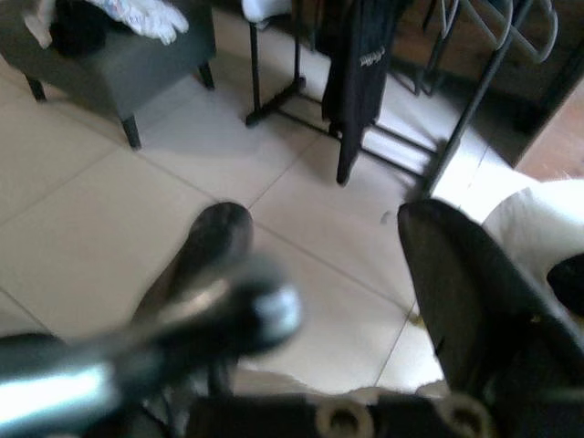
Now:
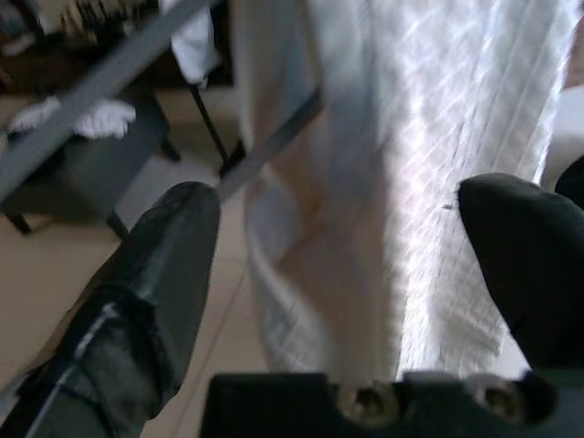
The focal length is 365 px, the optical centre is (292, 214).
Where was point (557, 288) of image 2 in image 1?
on the gripper
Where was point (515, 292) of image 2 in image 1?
on the gripper
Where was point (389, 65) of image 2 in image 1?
moved
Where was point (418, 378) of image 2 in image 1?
on the gripper
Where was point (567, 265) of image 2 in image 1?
on the gripper
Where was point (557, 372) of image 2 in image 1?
on the gripper
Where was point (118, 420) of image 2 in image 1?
on the gripper
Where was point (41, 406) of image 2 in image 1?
on the gripper
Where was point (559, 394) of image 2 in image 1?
on the gripper
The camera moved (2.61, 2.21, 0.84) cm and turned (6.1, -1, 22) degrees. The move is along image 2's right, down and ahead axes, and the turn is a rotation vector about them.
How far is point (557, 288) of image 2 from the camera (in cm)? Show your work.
Match in image 1: it moves with the camera, so can't triangulate
Depth by eye ≈ 6.5 cm
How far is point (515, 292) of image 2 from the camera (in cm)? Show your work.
Match in image 1: it moves with the camera, so can't triangulate
Depth by eye ≈ 7.8 cm
